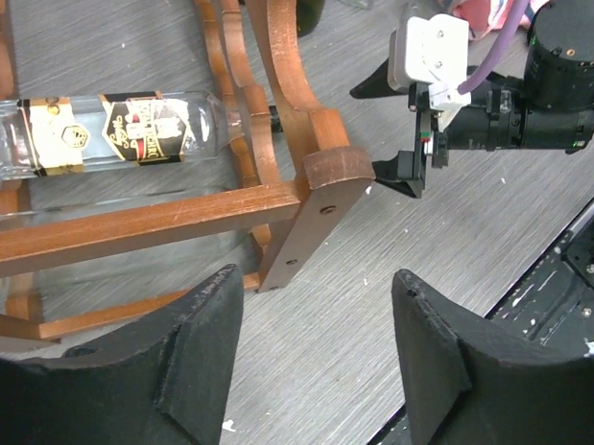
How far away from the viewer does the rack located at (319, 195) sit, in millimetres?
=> 175 millimetres or so.
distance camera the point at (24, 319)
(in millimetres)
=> About 315 millimetres.
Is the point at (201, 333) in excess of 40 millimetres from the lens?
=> yes
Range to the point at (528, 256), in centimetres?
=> Roughly 48.1 centimetres.
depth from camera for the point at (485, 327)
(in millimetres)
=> Its depth is about 86 millimetres.
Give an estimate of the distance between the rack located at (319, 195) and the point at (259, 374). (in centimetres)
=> My estimate is 26.8 centimetres.
